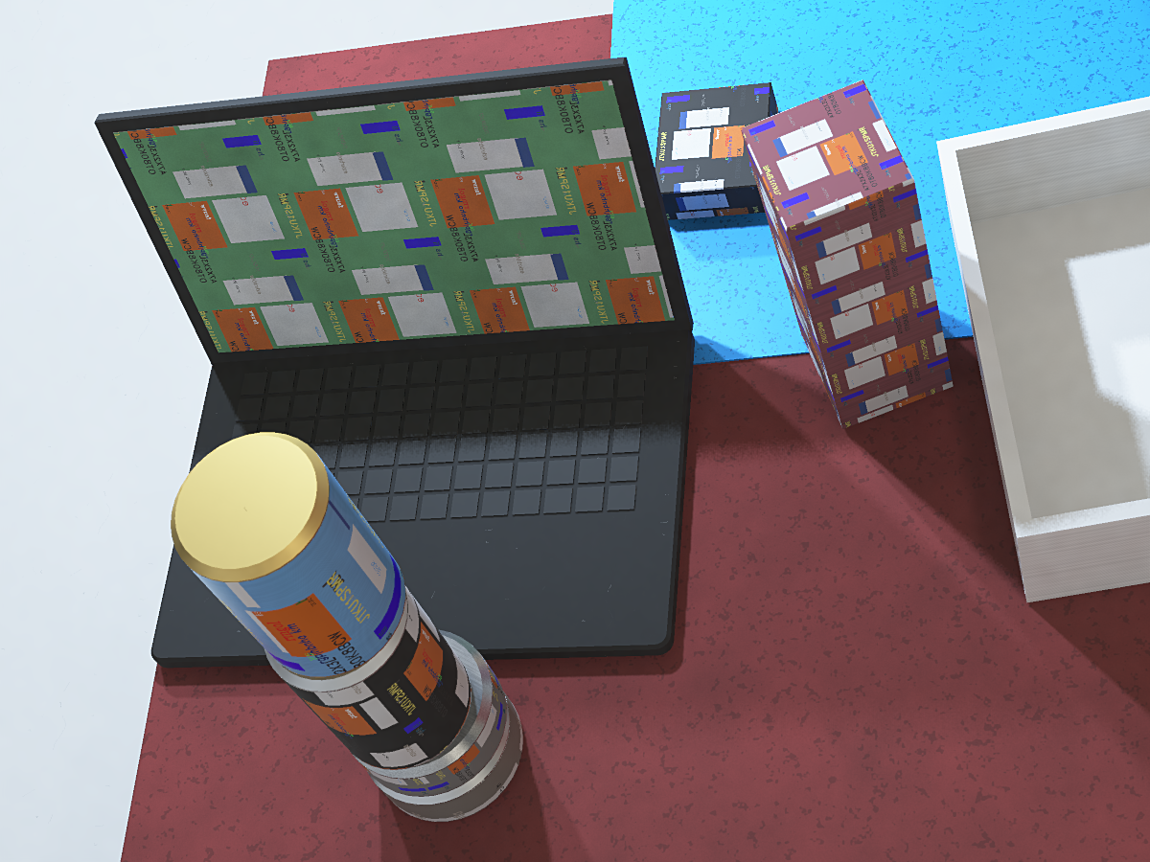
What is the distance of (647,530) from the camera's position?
1.12 metres

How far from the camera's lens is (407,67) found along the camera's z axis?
137.7cm

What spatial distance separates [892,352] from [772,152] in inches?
5.90

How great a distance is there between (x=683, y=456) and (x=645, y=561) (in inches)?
2.79

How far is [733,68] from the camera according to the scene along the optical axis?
51.06 inches

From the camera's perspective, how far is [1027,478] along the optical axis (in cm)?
108.6

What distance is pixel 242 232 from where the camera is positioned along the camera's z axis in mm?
1182

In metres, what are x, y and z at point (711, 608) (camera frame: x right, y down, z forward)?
(0.076, 0.099, 1.101)

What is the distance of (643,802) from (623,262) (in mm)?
313

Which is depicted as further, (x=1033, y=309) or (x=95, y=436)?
(x=95, y=436)

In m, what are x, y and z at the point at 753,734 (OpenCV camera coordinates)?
(0.096, 0.162, 1.056)

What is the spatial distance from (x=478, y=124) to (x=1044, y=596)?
0.40m

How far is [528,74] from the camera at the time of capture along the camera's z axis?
1069 millimetres

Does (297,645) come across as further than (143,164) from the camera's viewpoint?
No

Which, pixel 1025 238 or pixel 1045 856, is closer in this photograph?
pixel 1045 856

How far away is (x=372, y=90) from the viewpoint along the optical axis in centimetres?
109.3

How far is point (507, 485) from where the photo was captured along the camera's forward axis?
1.16 m
